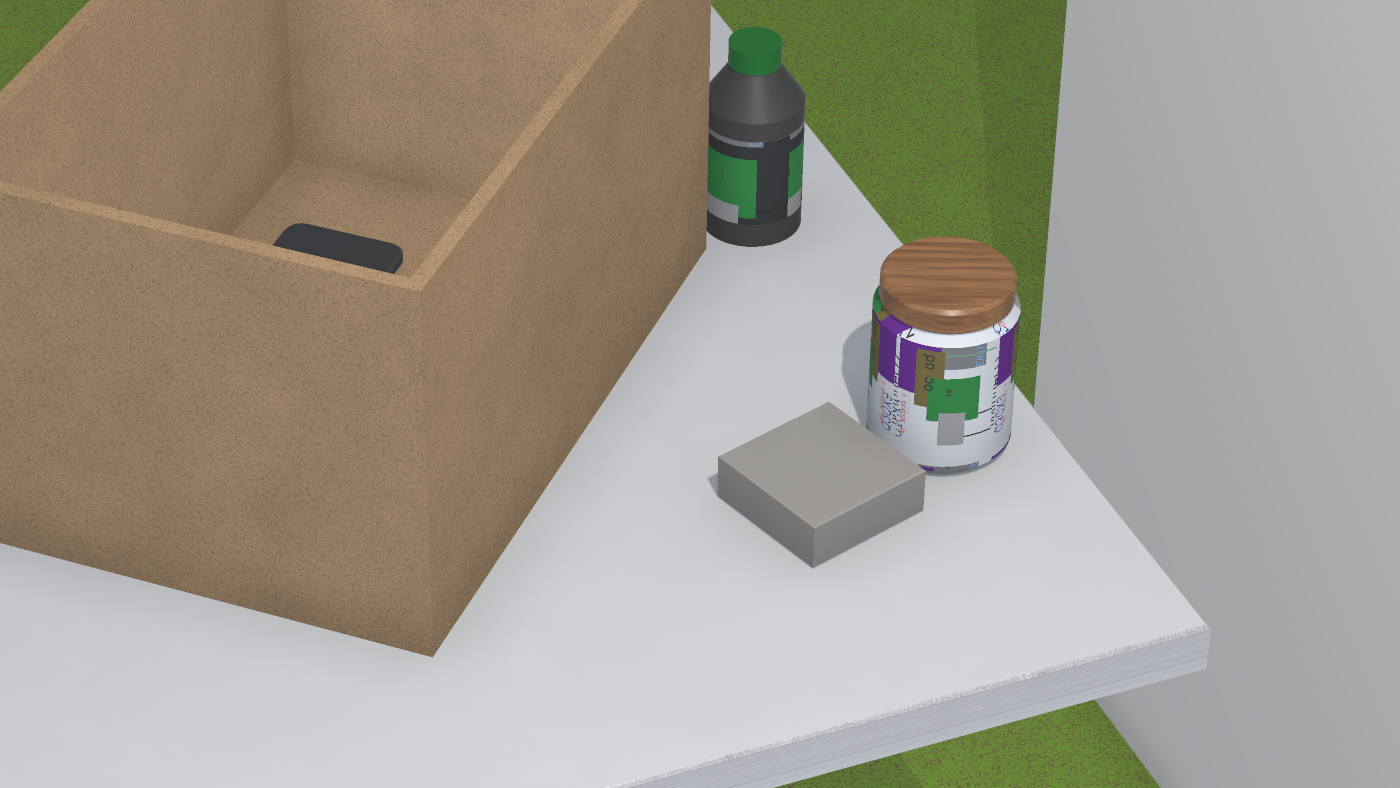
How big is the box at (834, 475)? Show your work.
Physical size ≈ 8.3 cm
Edges: (750, 520), (891, 446)
Size in the image = sqrt((891 - 750)^2 + (520 - 446)^2) = 159 px
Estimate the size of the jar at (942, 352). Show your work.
Physical size ≈ 12.3 cm
Edges: (934, 472), (951, 236)
Size in the image = sqrt((951 - 934)^2 + (472 - 236)^2) = 237 px
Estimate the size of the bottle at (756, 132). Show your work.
Physical size ≈ 12.6 cm
Edges: (754, 246), (758, 27)
Size in the image = sqrt((758 - 754)^2 + (246 - 27)^2) = 219 px
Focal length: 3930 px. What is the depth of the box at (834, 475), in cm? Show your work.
Depth = focal length * physical size / size in the image = 3930 * 8.3 / 159 = 205.2 cm
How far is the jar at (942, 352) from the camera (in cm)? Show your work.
Depth = focal length * physical size / size in the image = 3930 * 12.3 / 237 = 204.0 cm
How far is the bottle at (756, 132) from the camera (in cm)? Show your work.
Depth = focal length * physical size / size in the image = 3930 * 12.6 / 219 = 226.1 cm
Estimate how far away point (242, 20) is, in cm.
216.3
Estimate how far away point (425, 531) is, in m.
1.88
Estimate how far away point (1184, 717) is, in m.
2.71
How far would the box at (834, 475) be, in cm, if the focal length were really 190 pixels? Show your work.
Depth = focal length * physical size / size in the image = 190 * 8.3 / 159 = 9.9 cm
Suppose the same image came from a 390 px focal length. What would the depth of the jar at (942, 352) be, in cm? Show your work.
Depth = focal length * physical size / size in the image = 390 * 12.3 / 237 = 20.2 cm
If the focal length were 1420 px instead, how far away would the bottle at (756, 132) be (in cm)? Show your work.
Depth = focal length * physical size / size in the image = 1420 * 12.6 / 219 = 81.7 cm
